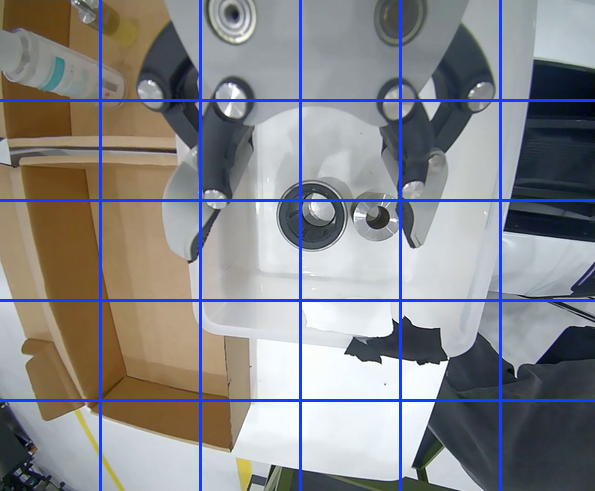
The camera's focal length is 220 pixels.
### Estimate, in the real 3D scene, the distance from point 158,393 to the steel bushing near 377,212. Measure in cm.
38.5

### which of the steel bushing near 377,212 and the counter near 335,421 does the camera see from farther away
counter

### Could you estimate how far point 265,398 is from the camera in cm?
31.2

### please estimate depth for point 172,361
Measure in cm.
30.7

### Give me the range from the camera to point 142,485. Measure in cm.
170.4

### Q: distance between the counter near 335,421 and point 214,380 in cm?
18.1

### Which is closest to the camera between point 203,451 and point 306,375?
point 306,375

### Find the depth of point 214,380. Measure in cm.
30.7

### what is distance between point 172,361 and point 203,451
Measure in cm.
164.4

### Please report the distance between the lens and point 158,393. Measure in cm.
30.8

